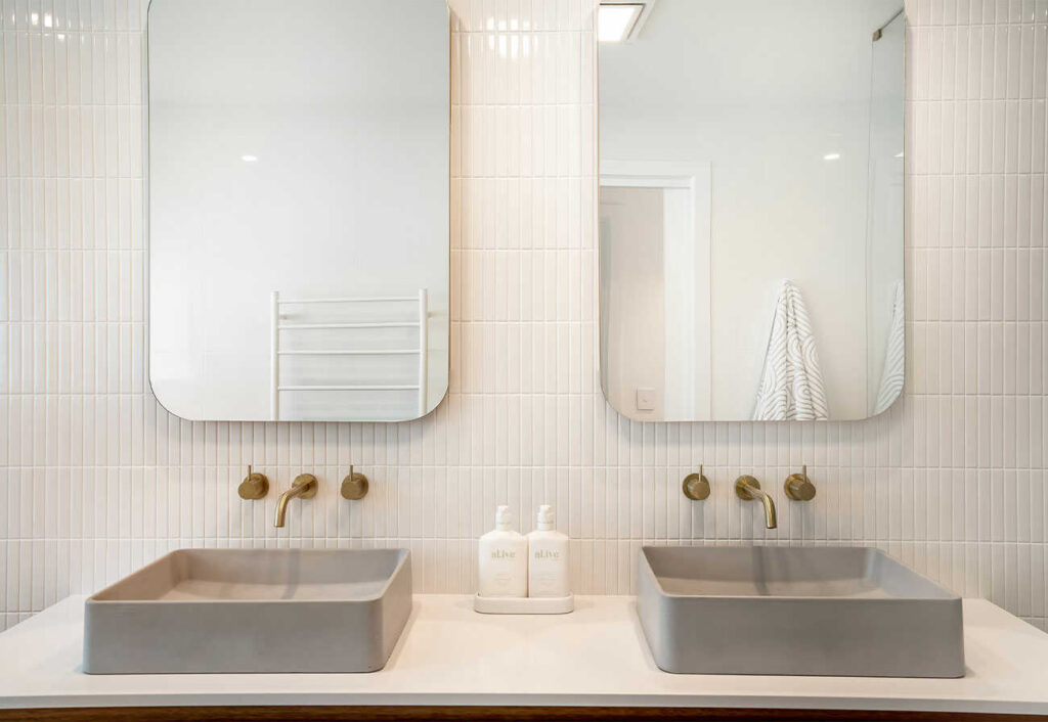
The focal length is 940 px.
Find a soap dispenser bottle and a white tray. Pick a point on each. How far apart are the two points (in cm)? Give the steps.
Soap dispenser bottle: pixel (548, 557), depth: about 170.2 cm
White tray: pixel (523, 604), depth: about 168.3 cm
Difference in the image plane: about 9.1 cm
Depth difference = 170.2 - 168.3 = 1.9 cm
Distance = sqrt(difference in the image plane^2 + depth difference^2) = sqrt(9.1^2 + 1.9^2) = 9.3 cm
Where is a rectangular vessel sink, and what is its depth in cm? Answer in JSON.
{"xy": [251, 612], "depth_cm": 143.2}
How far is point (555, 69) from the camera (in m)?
1.800
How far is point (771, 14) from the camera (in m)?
1.784
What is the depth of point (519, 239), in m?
1.806
